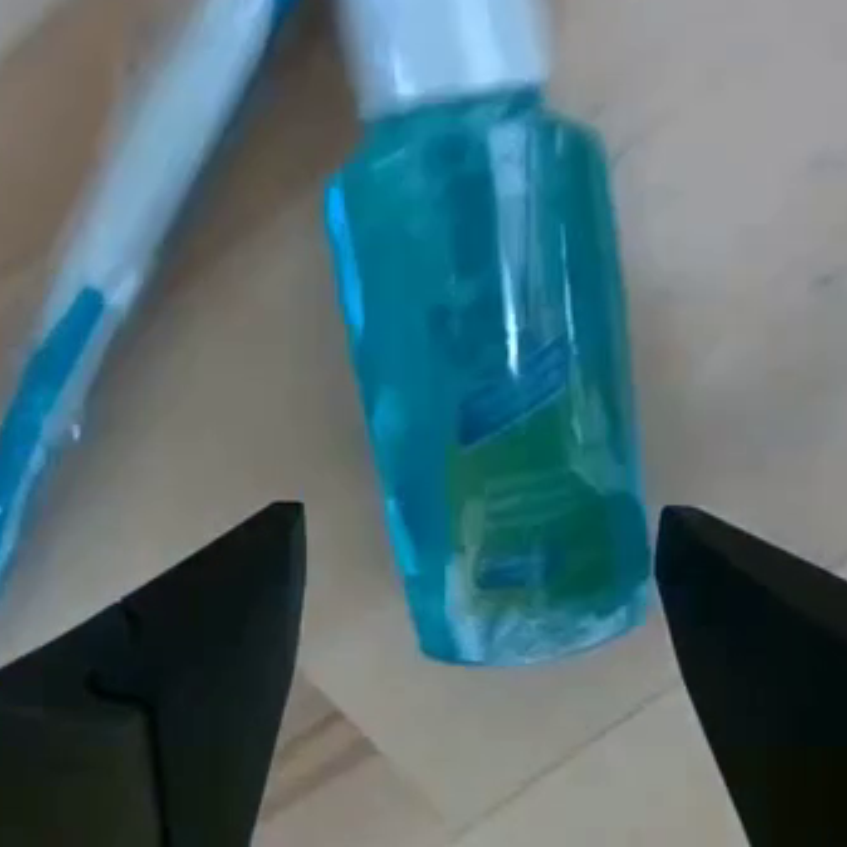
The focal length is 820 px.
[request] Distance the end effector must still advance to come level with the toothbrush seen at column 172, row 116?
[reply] roughly 12 mm
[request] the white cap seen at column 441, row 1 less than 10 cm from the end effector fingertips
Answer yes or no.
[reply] yes
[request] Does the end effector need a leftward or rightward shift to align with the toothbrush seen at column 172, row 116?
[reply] left
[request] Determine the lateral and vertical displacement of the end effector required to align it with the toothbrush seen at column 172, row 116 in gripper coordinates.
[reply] left: 40 mm, then up: 53 mm
